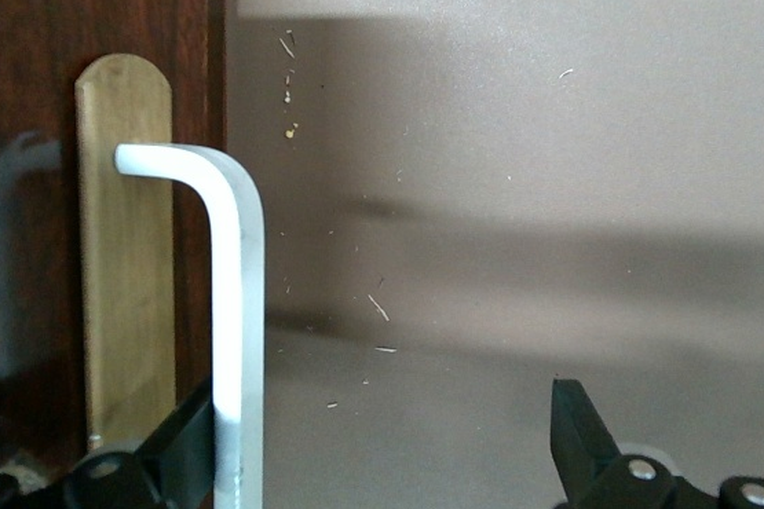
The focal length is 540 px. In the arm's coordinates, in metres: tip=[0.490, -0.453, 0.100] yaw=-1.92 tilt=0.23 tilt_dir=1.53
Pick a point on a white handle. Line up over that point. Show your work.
White handle: at (225, 185)
Going straight down, the gripper lands at: (456, 279)
Offset right in the picture ≈ -0.030 m
Offset up in the picture ≈ 0.070 m
Picture right, in the arm's axes = (cos(yaw), sin(yaw)) = (cos(-1.92), sin(-1.92)) = (-0.342, -0.940)
Picture up, in the arm's axes = (-sin(yaw), cos(yaw)) = (0.940, -0.342)
Move = offset right * picture right + offset up * picture up = -0.030 * (-0.342, -0.940) + 0.070 * (0.940, -0.342) = (0.076, 0.004) m
Goal = tip + move = (0.490, -0.453) + (0.076, 0.004) = (0.566, -0.449) m
Length of the move = sqrt(0.076^2 + 0.004^2) = 0.076 m
Lined up already (within 0.02 m)? 0.076 >= 0.02, so no
